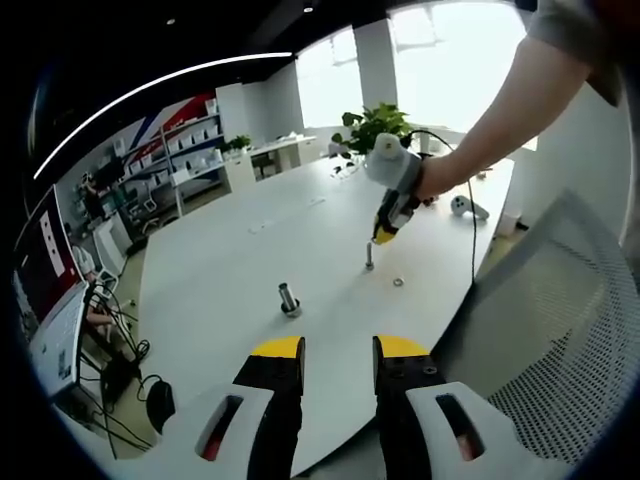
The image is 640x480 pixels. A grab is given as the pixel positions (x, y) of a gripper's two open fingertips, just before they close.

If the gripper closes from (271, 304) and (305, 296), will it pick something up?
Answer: Yes

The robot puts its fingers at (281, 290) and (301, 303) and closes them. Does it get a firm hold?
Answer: Yes

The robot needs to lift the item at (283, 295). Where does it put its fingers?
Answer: [[272, 304], [304, 295]]

